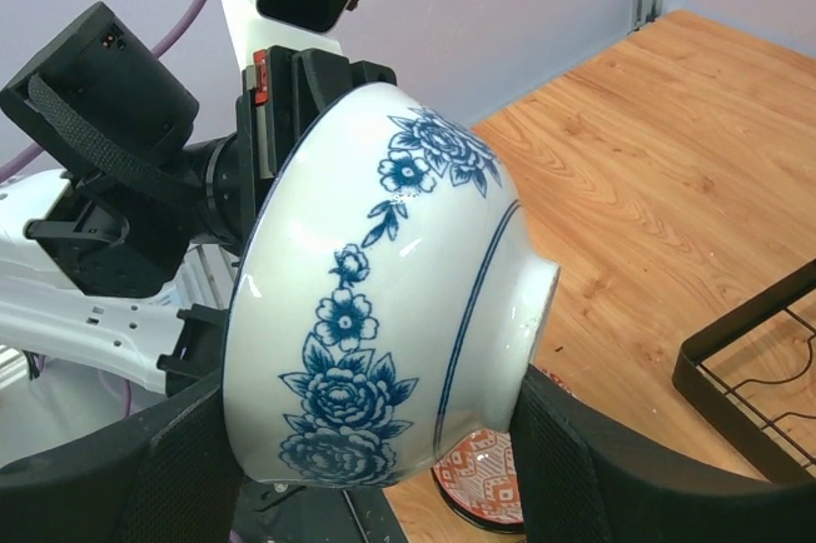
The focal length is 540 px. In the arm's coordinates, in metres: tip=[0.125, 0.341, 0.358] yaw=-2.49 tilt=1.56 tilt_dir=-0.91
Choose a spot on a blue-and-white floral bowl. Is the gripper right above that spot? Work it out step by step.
Blue-and-white floral bowl: pixel (394, 290)
Where the gripper would land: (381, 367)
Offset right in the picture ~ 0.016 m
Offset up in the picture ~ -0.010 m, after correcting for the viewing angle (in raw pixels, the point is above the landing spot)
Picture right, in the arm's axes = (cos(yaw), sin(yaw)) = (cos(-2.49), sin(-2.49)) = (-0.795, -0.606)
Picture up, in the arm's axes = (-sin(yaw), cos(yaw)) = (0.606, -0.795)
Move = offset right * picture right + offset up * picture up = 0.016 * (-0.795, -0.606) + (-0.010) * (0.606, -0.795) = (-0.019, -0.002) m
Goal = tip + move = (0.125, 0.341) + (-0.019, -0.002) = (0.106, 0.339) m
Length of the move = sqrt((-0.019)**2 + (-0.002)**2) = 0.019 m
Lined up (within 0.02 m)? 0.019 < 0.02, so yes
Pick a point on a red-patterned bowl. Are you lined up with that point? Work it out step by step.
Red-patterned bowl: pixel (476, 478)
Where the gripper would land: (381, 367)
Offset right in the picture ~ -0.017 m, after correcting for the viewing angle (in raw pixels, the point is right of the landing spot)
Offset up in the picture ~ 0.081 m, after correcting for the viewing angle (in raw pixels, the point is below the landing spot)
Picture right, in the arm's axes = (cos(yaw), sin(yaw)) = (cos(-2.49), sin(-2.49)) = (-0.795, -0.606)
Picture up, in the arm's axes = (-sin(yaw), cos(yaw)) = (0.606, -0.795)
Move = offset right * picture right + offset up * picture up = -0.017 * (-0.795, -0.606) + 0.081 * (0.606, -0.795) = (0.063, -0.054) m
Goal = tip + move = (0.125, 0.341) + (0.063, -0.054) = (0.188, 0.287) m
Length of the move = sqrt(0.063**2 + (-0.054)**2) = 0.083 m
Lined up (within 0.02 m)? 0.083 >= 0.02, so no
